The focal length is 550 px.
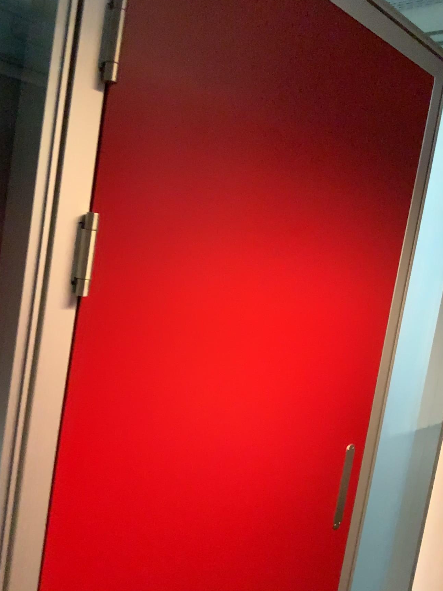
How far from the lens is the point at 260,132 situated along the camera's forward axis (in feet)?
3.30

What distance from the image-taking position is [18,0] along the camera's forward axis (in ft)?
2.49

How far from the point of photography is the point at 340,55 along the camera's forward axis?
1.12 m

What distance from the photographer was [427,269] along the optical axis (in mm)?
1846

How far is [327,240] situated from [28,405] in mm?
727

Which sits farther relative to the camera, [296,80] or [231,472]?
[231,472]

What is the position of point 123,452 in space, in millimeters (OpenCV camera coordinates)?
(-163, 261, 920)

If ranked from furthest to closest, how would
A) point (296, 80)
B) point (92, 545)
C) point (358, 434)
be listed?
1. point (358, 434)
2. point (296, 80)
3. point (92, 545)

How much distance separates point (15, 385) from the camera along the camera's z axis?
76 cm

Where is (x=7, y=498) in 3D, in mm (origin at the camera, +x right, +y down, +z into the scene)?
(-304, 289, 783)

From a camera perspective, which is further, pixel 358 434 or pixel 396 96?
pixel 358 434

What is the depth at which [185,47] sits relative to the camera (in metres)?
0.85

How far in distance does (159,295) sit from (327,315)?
50 centimetres

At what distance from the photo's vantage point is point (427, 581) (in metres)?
2.11

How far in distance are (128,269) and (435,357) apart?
1399 millimetres

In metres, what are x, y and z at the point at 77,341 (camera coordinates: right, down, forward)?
(-0.21, 0.07, 0.82)

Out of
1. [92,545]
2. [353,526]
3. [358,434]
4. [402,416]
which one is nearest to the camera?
[92,545]

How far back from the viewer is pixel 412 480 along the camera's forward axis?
6.38 ft

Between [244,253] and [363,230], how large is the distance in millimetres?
412

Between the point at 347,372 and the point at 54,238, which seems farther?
the point at 347,372

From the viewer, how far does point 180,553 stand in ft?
3.50

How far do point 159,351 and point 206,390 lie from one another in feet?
0.49

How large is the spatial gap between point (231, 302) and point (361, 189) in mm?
461
